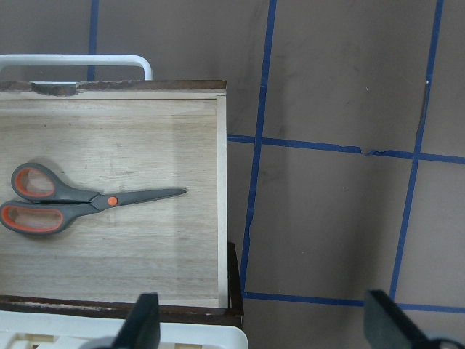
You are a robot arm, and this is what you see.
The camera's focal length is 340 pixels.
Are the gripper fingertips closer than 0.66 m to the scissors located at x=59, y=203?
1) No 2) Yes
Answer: 2) Yes
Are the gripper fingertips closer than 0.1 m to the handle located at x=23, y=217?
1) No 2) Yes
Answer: 1) No
